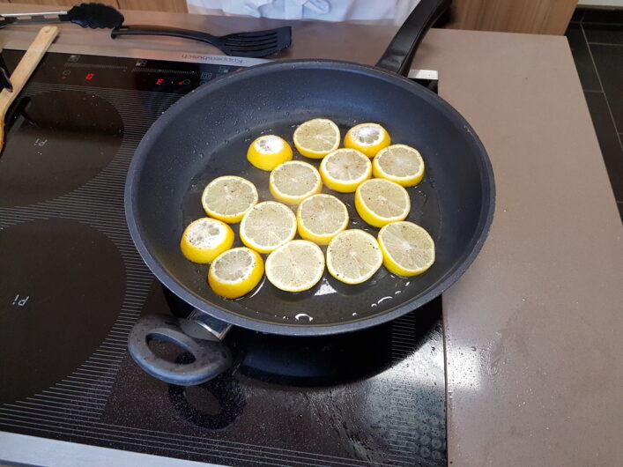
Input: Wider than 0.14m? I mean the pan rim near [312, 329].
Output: Yes
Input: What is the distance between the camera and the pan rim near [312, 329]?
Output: 61.8cm
